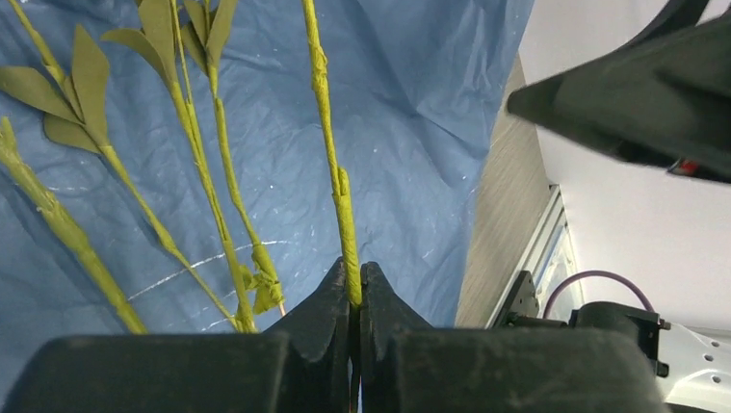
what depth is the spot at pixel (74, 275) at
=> That's 16.6 cm.
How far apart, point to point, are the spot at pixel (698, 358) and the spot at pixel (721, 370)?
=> roughly 1.7 cm
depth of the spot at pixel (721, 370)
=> The depth is 35.2 cm.
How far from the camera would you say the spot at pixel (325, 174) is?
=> 26.2 cm.
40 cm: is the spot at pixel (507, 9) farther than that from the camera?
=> Nope
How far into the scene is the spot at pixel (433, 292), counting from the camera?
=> I'd say 32.4 cm.
